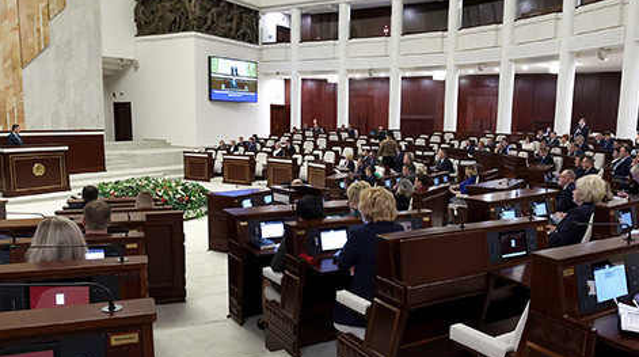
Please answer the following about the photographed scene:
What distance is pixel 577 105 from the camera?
67.4 feet

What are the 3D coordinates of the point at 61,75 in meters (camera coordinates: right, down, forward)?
(-7.48, -2.96, 15.88)

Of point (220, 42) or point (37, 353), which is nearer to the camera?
point (37, 353)

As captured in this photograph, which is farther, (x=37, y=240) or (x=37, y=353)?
(x=37, y=240)

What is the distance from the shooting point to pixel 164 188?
30.1ft

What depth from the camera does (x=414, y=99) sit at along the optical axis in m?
23.5

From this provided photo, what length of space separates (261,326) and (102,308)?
3063mm

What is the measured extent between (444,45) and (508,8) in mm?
2912

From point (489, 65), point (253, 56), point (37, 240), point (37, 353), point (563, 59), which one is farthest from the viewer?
point (253, 56)

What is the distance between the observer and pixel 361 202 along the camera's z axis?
3691 mm

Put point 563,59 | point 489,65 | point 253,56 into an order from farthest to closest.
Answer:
point 253,56 → point 489,65 → point 563,59

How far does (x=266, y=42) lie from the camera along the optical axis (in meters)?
22.1

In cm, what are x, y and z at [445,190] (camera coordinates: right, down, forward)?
(207, 21, 832)

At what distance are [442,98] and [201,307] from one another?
62.7 feet

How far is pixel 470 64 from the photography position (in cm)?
1808

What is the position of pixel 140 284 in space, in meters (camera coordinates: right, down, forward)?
(-0.97, 0.59, 2.86)

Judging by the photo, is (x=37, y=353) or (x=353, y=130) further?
(x=353, y=130)

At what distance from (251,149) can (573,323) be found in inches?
544

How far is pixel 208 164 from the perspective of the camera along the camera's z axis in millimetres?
15447

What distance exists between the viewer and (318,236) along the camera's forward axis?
4.12 metres

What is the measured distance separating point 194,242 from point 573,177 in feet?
18.5

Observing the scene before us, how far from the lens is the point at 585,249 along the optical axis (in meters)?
2.54

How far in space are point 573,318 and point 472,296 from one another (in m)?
1.21
